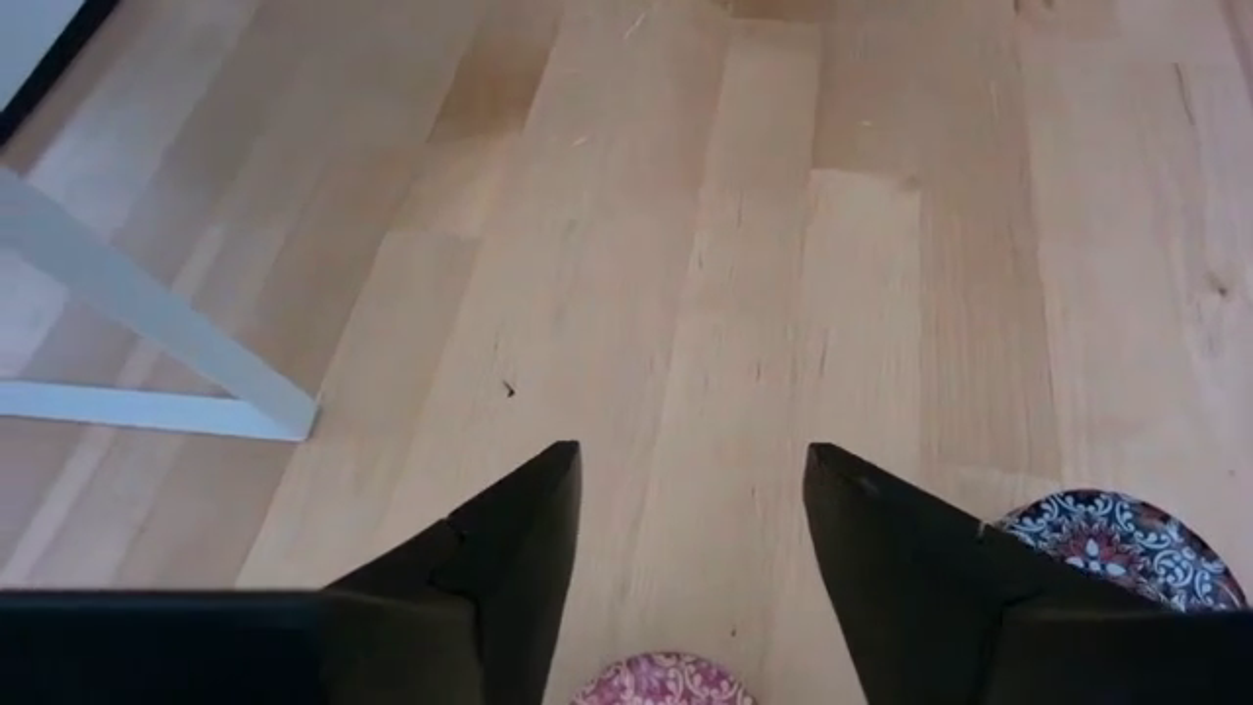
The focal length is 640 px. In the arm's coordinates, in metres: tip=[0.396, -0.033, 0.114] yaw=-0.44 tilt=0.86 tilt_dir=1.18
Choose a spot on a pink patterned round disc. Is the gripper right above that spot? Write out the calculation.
Pink patterned round disc: at (654, 678)
Going straight down, the gripper lands at: (687, 591)
Error right in the picture ≈ -0.010 m
Error up in the picture ≈ -0.028 m
Picture right, in the arm's axes = (cos(yaw), sin(yaw)) = (cos(-0.44), sin(-0.44)) = (0.905, -0.426)
Picture up, in the arm's axes = (-sin(yaw), cos(yaw)) = (0.426, 0.905)
Move = error right × picture right + error up × picture up = -0.010 × (0.905, -0.426) + (-0.028) × (0.426, 0.905) = (-0.021, -0.021) m
New position = tip + move = (0.396, -0.033) + (-0.021, -0.021) = (0.375, -0.054) m
Distance to move = √((-0.021)² + (-0.021)²) = 0.030 m
Lined up (within 0.02 m)? 0.030 ≥ 0.02, so no
